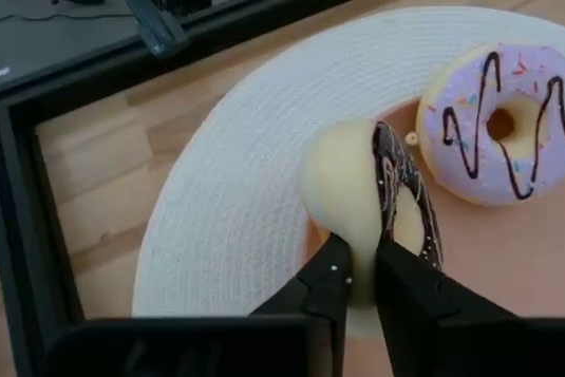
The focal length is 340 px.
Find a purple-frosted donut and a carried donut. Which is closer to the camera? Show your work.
Purple-frosted donut: at (504, 120), depth ~ 17.1 cm
Carried donut: at (365, 201), depth ~ 9.8 cm
Depths: 9.8 < 17.1
Answer: carried donut
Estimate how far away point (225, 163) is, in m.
0.21
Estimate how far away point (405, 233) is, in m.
0.11
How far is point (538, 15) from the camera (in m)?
0.25
